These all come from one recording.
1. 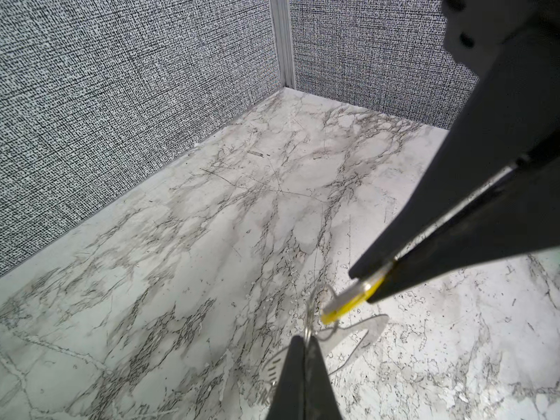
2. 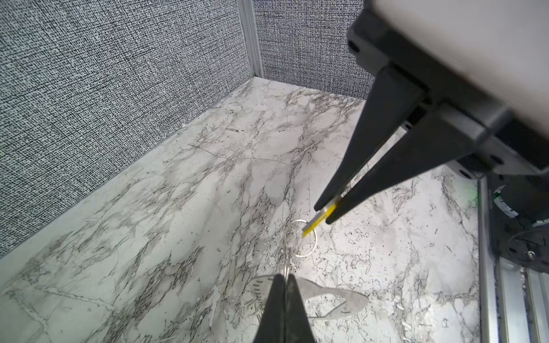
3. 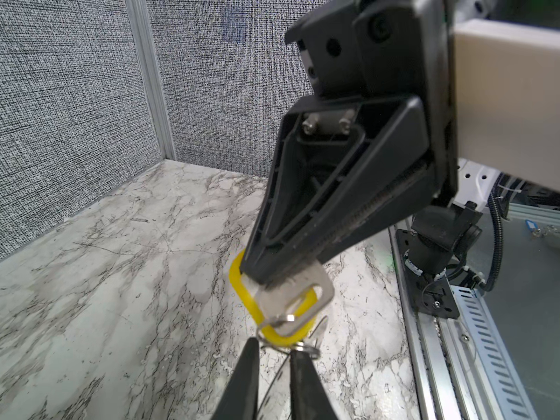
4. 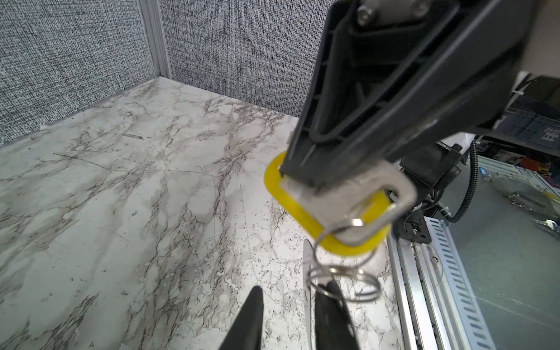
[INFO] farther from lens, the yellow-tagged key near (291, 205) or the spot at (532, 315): the spot at (532, 315)
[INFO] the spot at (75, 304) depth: 0.25 m
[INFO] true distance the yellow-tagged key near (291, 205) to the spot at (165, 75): 0.85 m
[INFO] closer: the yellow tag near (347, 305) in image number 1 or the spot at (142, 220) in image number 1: the yellow tag near (347, 305) in image number 1
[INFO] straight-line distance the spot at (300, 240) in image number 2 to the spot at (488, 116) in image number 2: 0.29 m
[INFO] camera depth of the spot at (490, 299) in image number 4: 0.32 m
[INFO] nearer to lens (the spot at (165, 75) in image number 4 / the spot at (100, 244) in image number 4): the spot at (100, 244) in image number 4
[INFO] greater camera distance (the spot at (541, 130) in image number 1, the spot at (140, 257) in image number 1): the spot at (140, 257) in image number 1
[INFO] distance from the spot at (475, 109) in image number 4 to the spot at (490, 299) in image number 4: 0.43 m
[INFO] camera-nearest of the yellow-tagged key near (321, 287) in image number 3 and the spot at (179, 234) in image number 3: the yellow-tagged key near (321, 287) in image number 3
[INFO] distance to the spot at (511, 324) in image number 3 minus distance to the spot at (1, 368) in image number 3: 0.10 m
